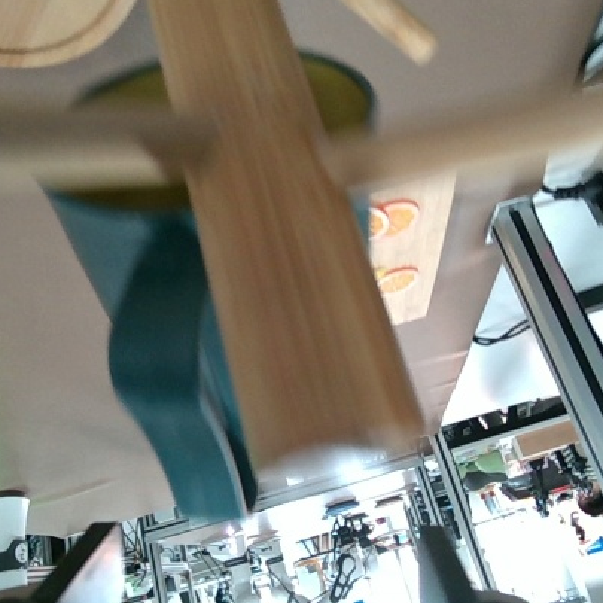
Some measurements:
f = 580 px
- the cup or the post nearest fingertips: the cup
